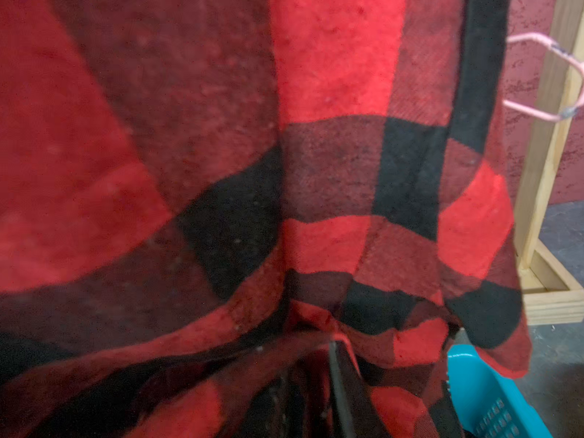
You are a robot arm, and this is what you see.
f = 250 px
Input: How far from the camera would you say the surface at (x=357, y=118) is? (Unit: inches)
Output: About 2.4 inches from the camera.
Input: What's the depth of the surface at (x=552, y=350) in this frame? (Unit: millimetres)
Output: About 327 millimetres.
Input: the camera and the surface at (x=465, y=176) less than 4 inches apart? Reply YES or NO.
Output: YES.
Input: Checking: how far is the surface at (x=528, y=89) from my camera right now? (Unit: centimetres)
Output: 39.9 centimetres from the camera.
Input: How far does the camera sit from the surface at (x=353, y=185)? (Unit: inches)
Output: Its depth is about 2.7 inches.
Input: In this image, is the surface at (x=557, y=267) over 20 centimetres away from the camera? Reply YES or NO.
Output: YES.
